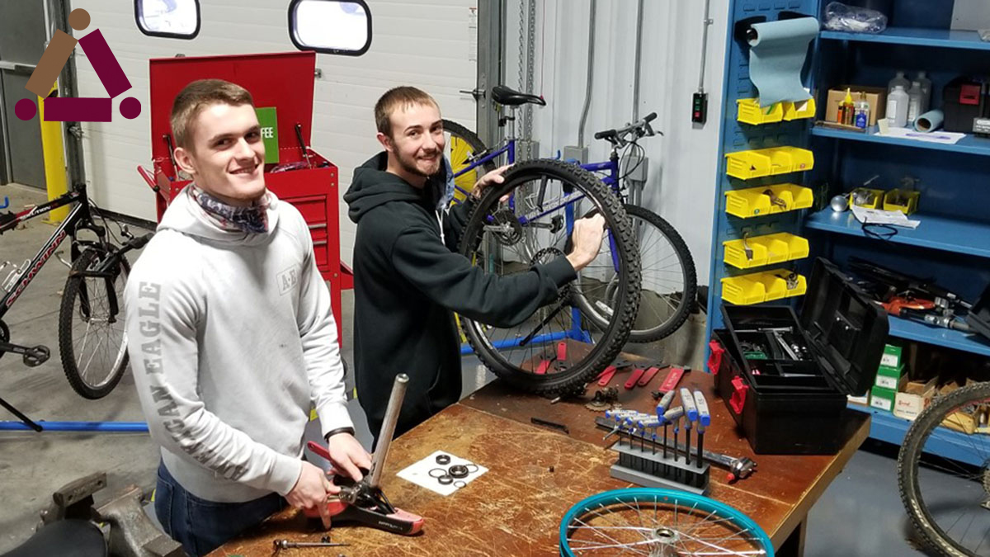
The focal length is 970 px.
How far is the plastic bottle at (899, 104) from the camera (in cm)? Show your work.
Edges: (899, 85), (896, 127)
Actual span ≈ 16.5 cm
Span in pixels = sqrt((899 - 896)^2 + (127 - 85)^2) = 42 px
Distance from the camera = focal length * actual span / span in pixels = 970 * 16.5 / 42 = 381.1 cm
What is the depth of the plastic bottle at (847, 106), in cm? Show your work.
Edges: (848, 87), (845, 125)
Actual span ≈ 15.1 cm
Span in pixels = sqrt((848 - 845)^2 + (125 - 87)^2) = 38 px
Distance from the camera = focal length * actual span / span in pixels = 970 * 15.1 / 38 = 385.4 cm
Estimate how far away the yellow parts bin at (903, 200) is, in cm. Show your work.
Edges: (882, 201), (918, 201)
Actual span ≈ 14.7 cm
Span in pixels = 918 - 882 = 36 px
Distance from the camera = focal length * actual span / span in pixels = 970 * 14.7 / 36 = 396.1 cm
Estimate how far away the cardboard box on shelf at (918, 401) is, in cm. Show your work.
Edges: (937, 376), (901, 418)
Actual span ≈ 21.5 cm
Span in pixels = sqrt((937 - 901)^2 + (418 - 376)^2) = 55 px
Distance from the camera = focal length * actual span / span in pixels = 970 * 21.5 / 55 = 379.2 cm
